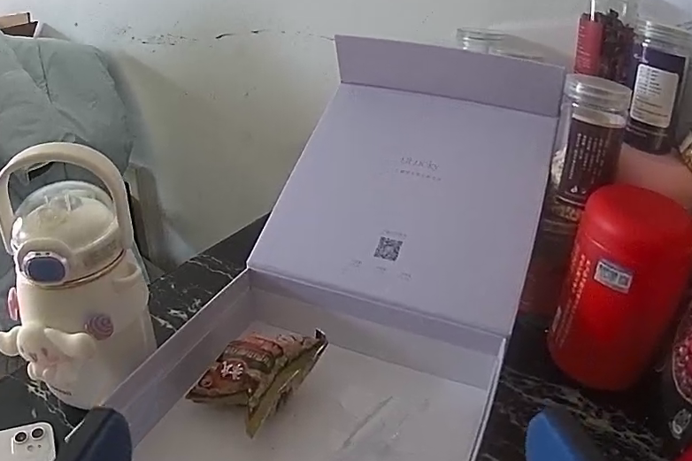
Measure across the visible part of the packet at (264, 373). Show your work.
True size ≈ 5.6 cm
Opposite edges: (230, 343), (289, 394)
Apparent size = √((289 − 230)² + (394 − 343)²) = 78 px
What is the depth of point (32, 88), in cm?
80.1
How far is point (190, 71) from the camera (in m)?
0.858
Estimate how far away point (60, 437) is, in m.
0.363
